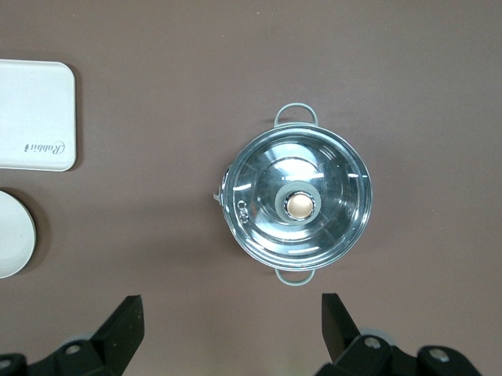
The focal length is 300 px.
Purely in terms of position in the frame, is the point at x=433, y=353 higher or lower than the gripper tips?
lower

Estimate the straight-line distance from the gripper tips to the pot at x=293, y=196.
31.1 cm

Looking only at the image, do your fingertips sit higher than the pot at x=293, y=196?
no

